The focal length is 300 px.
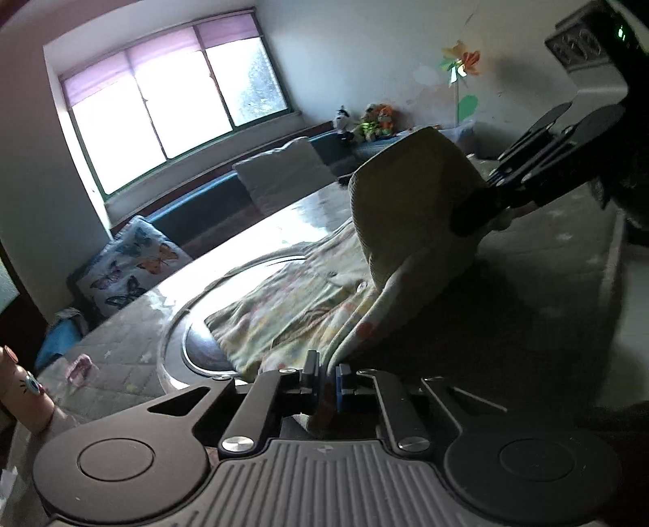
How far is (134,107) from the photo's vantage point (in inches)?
75.94

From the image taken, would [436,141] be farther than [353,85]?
No

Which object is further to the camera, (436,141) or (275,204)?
(275,204)

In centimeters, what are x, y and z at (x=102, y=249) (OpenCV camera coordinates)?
(-151.4, -23.2, 158.7)

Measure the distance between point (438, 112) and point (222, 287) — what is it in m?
1.86

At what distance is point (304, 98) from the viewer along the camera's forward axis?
254.8 cm

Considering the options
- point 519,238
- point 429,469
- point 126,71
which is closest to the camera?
point 429,469

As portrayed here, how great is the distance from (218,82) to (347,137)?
146.6 cm

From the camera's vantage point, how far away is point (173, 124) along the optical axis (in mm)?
2209

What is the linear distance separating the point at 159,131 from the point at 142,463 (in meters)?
2.96

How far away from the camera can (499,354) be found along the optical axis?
191 mm

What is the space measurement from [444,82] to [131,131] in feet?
8.37

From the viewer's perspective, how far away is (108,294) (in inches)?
51.00

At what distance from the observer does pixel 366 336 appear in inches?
6.38

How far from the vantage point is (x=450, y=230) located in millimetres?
192

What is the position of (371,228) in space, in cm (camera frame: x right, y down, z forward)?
(2.8, -3.6, 18.9)

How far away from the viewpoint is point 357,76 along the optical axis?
6.305ft

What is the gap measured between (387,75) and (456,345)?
2182 mm

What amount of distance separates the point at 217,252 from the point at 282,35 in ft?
9.17

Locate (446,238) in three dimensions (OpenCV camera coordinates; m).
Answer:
(0.081, -0.032, 0.193)

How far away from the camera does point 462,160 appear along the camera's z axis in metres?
0.18

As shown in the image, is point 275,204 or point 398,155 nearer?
point 398,155

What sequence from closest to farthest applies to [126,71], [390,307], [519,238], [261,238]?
[390,307] < [519,238] < [261,238] < [126,71]
